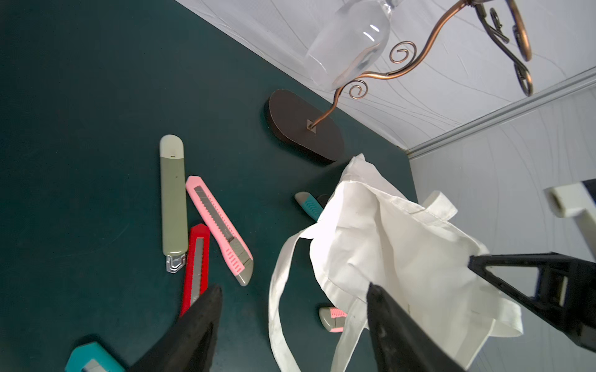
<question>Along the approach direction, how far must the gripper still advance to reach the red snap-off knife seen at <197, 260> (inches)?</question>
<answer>5.0 in</answer>
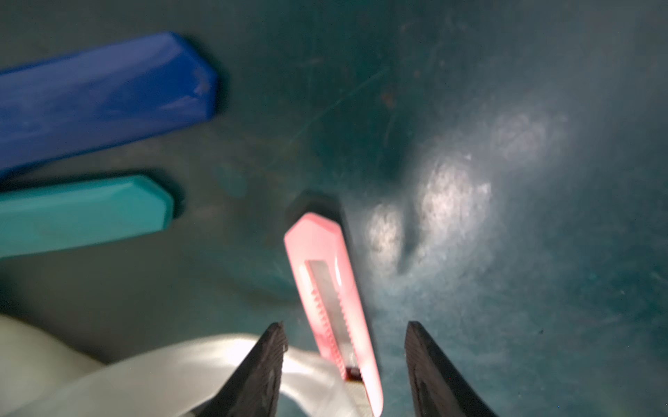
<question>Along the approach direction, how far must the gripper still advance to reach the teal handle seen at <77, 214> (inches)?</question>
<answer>1.0 in</answer>
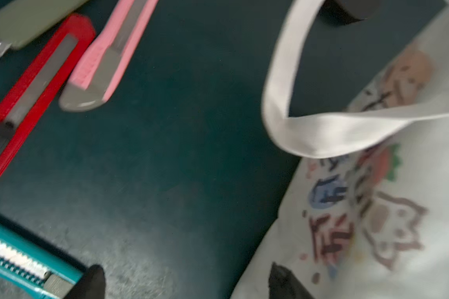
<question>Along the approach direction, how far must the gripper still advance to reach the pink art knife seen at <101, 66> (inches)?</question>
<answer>6.1 in</answer>
